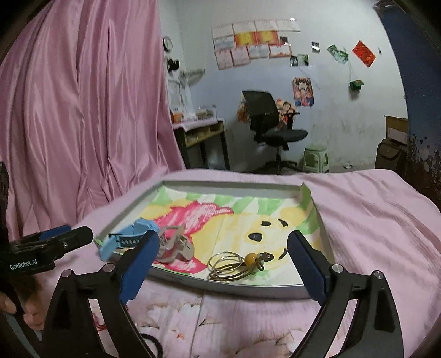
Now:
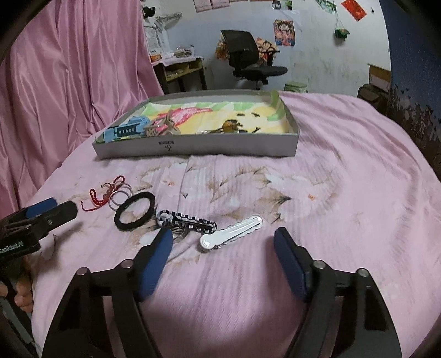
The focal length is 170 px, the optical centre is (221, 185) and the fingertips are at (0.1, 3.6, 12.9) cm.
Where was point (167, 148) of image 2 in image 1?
[177, 281]
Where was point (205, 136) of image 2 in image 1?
[221, 284]
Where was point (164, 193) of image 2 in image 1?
[172, 347]
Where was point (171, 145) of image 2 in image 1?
[180, 281]
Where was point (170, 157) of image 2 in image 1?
[180, 292]
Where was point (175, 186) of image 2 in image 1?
[185, 340]
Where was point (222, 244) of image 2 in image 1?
out of view
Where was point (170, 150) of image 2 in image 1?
[180, 283]
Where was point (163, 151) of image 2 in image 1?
[171, 280]
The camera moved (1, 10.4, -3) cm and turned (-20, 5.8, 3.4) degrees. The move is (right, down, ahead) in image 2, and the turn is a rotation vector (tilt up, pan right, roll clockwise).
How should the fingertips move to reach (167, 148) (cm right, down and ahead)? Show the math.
Same point in image 1: (177, 281)
Lens distortion: too large to triangulate
Depth by eye ≈ 22.4 cm
Right of the camera ≈ -7.5 cm
Down from the camera ≈ -5.2 cm
Offset = (right, down, depth) - fingertips = (-7.5, -5.2, 22.4) - (0.1, 3.6, 12.9) = (-7.6, -8.8, 9.5) cm
Between the fingers? no
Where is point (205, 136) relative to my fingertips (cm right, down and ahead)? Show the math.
Same point in image 1: (221, 284)
Lens distortion: too large to triangulate
Depth by eye ≈ 20.4 cm
Right of the camera ≈ -2.1 cm
Down from the camera ≈ -6.2 cm
Offset = (right, down, depth) - fingertips = (-2.1, -6.2, 20.4) - (0.1, 3.6, 12.9) = (-2.2, -9.8, 7.5) cm
Between the fingers? no
